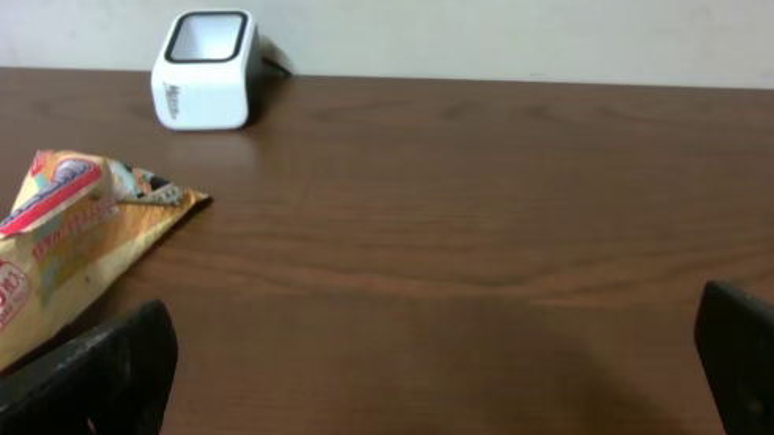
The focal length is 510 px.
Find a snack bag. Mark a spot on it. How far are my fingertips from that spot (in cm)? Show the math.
Where the fingertips would meet: pixel (423, 340), depth ≈ 9.5 cm
Snack bag: pixel (93, 208), depth ≈ 30.5 cm
Ahead = object depth − fingertip depth = 30.5 − 9.5 = 21.0 cm
Right of the fingertips ≈ -19.9 cm
Down from the fingertips ≈ -0.1 cm
Straight-line distance = √(ahead² + right² + down²) = √(21.0² + (-19.9)² + (-0.1)²) = 28.9 cm
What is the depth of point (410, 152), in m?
0.47
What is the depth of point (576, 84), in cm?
60.1
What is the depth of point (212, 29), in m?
0.51
